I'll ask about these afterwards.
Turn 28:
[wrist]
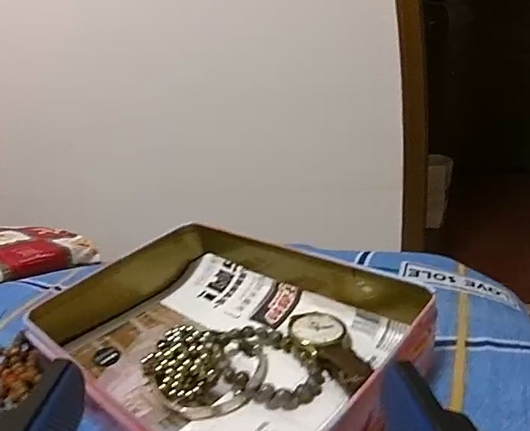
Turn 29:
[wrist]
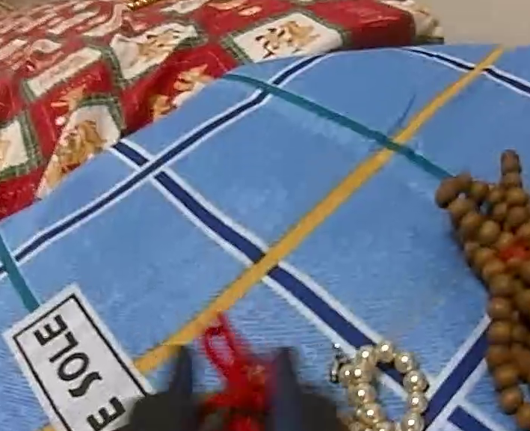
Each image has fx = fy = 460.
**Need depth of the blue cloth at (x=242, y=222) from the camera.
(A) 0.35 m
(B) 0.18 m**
(B)

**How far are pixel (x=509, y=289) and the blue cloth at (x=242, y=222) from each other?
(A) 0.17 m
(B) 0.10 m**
(B)

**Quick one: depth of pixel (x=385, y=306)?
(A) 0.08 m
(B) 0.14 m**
(B)

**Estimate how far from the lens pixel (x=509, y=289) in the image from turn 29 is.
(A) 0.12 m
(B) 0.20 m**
(A)

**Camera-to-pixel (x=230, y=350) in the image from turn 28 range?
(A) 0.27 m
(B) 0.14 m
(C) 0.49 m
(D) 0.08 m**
(A)

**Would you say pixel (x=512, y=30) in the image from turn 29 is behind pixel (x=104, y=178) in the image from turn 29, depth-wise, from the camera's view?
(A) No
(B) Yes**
(B)

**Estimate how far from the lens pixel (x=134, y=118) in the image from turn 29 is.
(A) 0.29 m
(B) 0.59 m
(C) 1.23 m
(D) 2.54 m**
(A)

